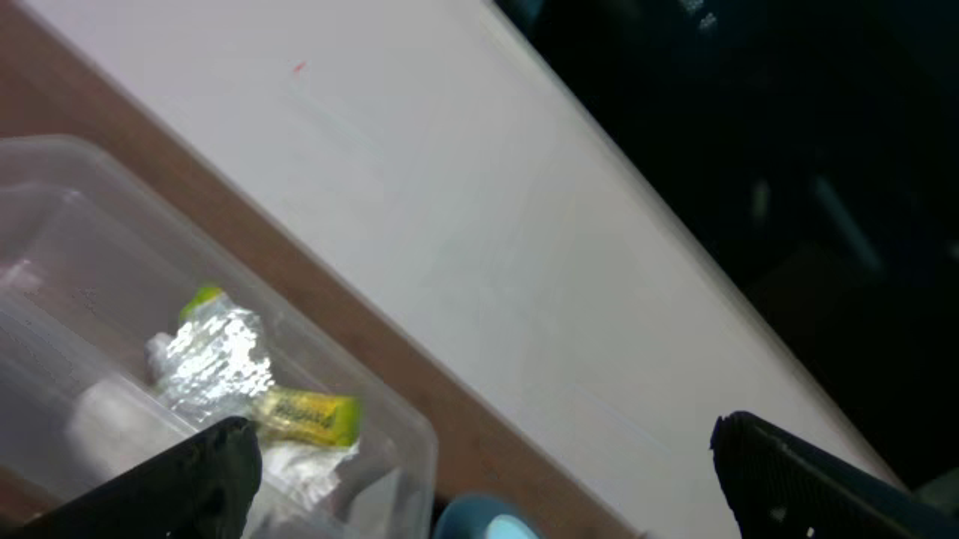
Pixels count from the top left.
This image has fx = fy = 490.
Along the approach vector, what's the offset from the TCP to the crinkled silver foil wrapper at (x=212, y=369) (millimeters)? 186 millimeters in the pointing direction.
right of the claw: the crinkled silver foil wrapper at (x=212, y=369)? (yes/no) no
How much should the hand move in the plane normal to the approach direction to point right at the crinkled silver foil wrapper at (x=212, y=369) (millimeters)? You'd move 178 millimeters to the left and 126 millimeters down.
